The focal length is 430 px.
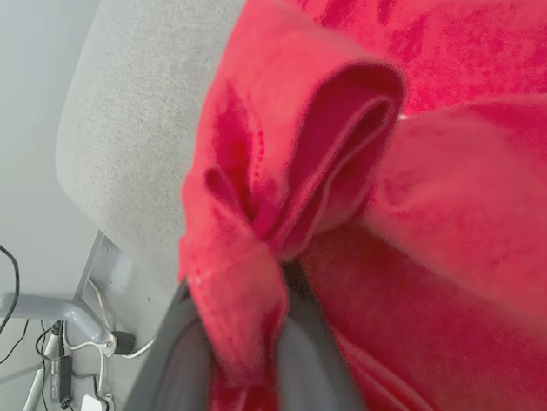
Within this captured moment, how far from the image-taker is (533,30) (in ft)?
0.494

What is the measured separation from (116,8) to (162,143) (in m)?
0.234

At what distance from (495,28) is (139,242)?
0.884ft

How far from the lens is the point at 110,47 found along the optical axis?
1.436 feet

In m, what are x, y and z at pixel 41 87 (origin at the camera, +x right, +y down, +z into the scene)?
(-0.480, -0.244, 0.847)

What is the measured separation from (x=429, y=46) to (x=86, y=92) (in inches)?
15.75

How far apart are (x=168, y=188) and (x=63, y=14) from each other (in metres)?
0.723

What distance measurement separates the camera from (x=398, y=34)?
0.586 feet

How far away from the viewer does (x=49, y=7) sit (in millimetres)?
805

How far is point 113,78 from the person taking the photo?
410 millimetres

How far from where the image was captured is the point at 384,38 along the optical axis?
0.598 feet

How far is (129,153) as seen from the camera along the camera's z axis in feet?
1.169

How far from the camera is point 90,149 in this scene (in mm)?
422

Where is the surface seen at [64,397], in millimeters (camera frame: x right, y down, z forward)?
(-542, 499, 1053)

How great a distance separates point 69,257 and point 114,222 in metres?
0.734

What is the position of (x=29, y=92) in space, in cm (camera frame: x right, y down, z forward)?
(-50.1, -23.2, 83.8)

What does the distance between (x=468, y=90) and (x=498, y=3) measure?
3.2 centimetres

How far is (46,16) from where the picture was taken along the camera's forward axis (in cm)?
81.0
